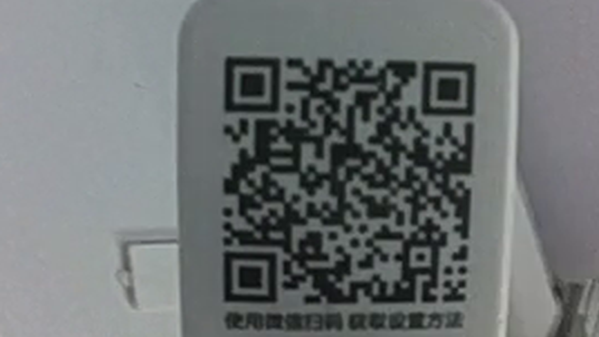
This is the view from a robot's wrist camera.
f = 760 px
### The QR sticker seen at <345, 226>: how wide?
2.6 centimeters wide.

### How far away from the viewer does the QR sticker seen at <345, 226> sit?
Depth: 8.1 centimeters.

